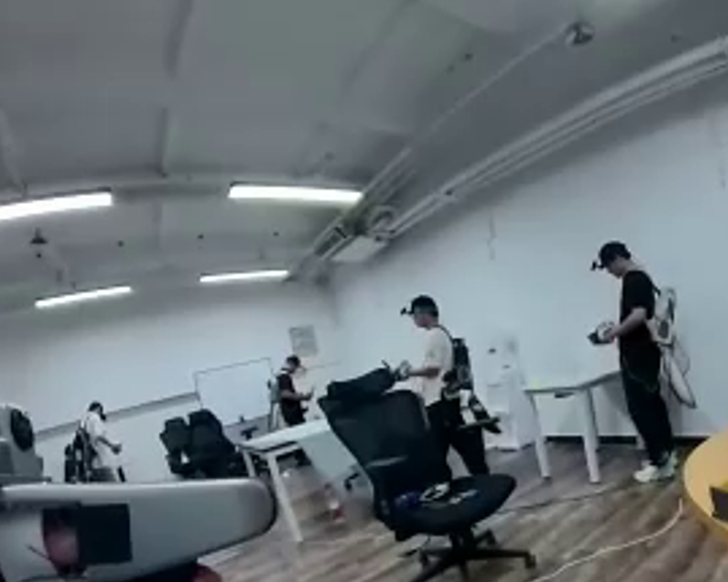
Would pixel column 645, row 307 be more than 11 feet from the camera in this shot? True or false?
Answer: False
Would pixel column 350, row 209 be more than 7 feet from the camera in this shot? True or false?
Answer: True
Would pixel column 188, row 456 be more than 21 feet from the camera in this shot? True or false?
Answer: False
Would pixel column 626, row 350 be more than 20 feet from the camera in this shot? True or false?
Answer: False
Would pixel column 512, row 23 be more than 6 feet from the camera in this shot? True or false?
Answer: True
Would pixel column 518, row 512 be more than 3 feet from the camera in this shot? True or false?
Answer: True
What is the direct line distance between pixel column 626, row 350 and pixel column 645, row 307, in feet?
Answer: 1.0
